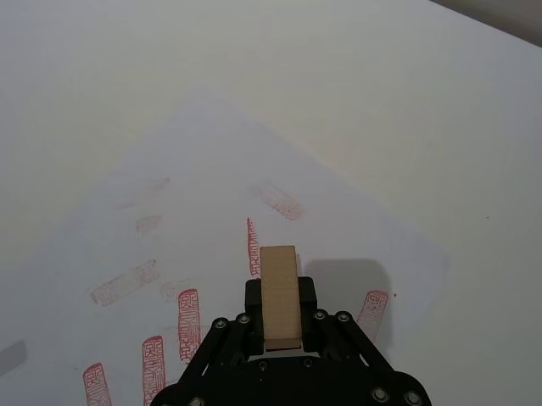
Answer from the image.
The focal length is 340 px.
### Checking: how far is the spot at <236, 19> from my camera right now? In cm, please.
24.8

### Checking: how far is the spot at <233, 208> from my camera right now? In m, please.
0.208

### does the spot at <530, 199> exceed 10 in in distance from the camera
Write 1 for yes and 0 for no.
0

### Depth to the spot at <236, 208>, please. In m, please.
0.208

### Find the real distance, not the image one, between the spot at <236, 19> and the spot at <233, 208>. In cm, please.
14.6

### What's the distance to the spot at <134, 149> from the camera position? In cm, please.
22.2

